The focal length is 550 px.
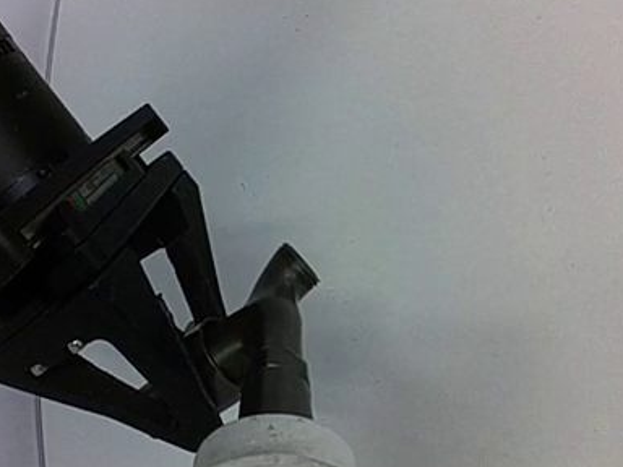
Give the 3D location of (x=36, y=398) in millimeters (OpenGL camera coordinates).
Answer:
(-341, -206, -609)

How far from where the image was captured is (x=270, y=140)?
39.3 centimetres

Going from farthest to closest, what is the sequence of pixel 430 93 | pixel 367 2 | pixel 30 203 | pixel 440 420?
pixel 367 2 > pixel 430 93 > pixel 440 420 > pixel 30 203

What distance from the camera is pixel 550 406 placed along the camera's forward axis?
0.879 ft

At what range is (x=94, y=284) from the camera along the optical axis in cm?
13.0

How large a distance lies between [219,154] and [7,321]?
299 millimetres

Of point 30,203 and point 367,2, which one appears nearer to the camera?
point 30,203

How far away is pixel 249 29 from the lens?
41.6cm

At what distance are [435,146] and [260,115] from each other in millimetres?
143

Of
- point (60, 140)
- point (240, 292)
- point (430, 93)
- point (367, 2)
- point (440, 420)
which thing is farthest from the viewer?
point (240, 292)

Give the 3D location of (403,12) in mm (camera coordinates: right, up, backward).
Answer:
(61, 144, -338)

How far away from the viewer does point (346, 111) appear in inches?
14.09

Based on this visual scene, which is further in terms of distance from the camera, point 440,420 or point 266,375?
point 440,420

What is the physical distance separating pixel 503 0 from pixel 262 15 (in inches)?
7.56

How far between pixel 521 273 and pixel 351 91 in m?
0.161

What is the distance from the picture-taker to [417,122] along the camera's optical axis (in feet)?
1.077

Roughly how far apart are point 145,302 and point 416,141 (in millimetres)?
227

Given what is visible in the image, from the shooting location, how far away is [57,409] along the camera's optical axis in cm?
54.6

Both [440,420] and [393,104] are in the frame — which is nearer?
[440,420]

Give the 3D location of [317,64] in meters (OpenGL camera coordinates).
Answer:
(0.005, 0.119, -0.375)

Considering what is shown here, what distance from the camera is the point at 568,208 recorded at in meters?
0.272

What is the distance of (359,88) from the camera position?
13.90 inches

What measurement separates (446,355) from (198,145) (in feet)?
0.843
